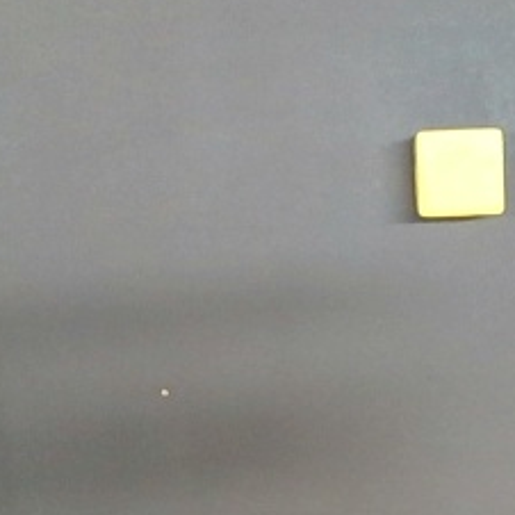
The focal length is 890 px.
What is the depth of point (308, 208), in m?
0.559
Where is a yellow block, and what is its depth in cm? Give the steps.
Position in the image: (456, 160)
Endpoints: (460, 128), (460, 217)
Size in pixels = 217 - 128 = 89 px
Real size ≈ 5.0 cm
Distance from the camera = focal length * real size / size in pixels = 890 * 5.0 / 89 = 50.0 cm
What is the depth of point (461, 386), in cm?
57.0
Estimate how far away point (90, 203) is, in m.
0.565
